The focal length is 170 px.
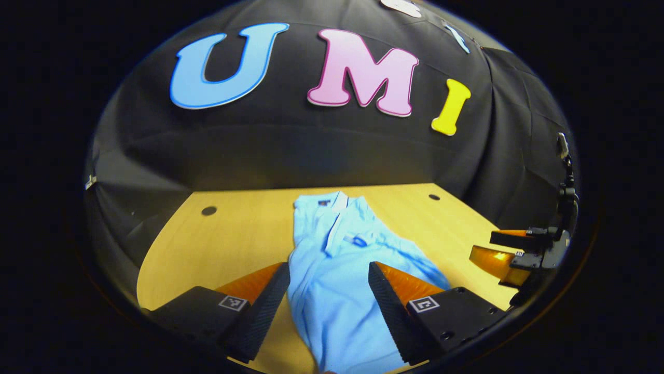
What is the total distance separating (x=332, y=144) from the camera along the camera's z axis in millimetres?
479

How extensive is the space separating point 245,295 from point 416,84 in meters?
0.668

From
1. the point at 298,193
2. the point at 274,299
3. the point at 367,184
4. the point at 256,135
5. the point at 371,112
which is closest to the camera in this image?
the point at 274,299

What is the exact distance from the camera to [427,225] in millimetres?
427

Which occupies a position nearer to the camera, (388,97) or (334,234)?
(334,234)

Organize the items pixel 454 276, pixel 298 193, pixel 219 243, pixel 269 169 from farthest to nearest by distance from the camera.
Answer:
pixel 298 193 → pixel 269 169 → pixel 219 243 → pixel 454 276

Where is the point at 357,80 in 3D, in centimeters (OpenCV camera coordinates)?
(5.9, -34.1, 36.0)

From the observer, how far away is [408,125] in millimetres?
501

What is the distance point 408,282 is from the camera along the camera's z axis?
9.7 centimetres

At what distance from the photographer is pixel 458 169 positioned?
2.353 feet

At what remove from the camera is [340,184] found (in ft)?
1.992

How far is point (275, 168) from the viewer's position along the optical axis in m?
0.494

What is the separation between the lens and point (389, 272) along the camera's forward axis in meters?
0.118

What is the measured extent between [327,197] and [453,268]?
0.430 metres

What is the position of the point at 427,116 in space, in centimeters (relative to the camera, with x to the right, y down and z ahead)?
(34.1, -31.0, 49.4)

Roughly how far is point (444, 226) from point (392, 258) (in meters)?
0.242

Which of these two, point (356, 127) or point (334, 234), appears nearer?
point (334, 234)

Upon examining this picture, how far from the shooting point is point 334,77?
34.0 centimetres

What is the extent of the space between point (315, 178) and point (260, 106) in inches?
12.68

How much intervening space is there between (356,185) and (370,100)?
35.4 centimetres

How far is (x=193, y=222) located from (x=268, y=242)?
0.250 meters

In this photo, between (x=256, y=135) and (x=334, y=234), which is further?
(x=256, y=135)

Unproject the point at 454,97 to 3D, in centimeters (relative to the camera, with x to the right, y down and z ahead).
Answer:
(49.7, -44.3, 45.4)
